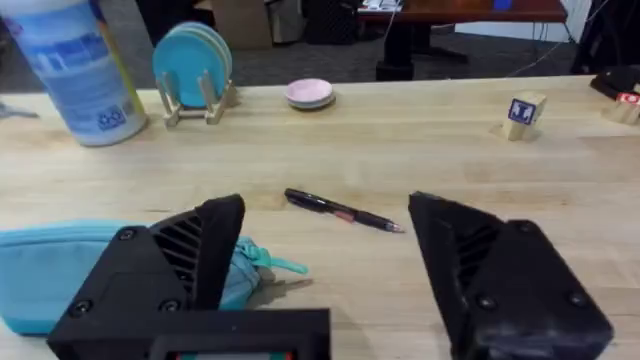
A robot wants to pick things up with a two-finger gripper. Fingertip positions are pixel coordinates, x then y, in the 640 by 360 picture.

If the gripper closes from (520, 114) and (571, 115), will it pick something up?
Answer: No

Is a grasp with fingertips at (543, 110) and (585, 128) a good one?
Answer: No

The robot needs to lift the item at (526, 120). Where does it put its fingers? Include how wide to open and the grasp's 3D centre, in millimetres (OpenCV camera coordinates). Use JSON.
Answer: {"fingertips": [[505, 111], [543, 128]], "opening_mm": 54, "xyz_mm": [255, -72, 469]}

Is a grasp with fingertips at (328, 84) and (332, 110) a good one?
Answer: No

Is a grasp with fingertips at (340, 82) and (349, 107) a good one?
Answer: No

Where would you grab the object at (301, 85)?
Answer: [[282, 101], [337, 95]]

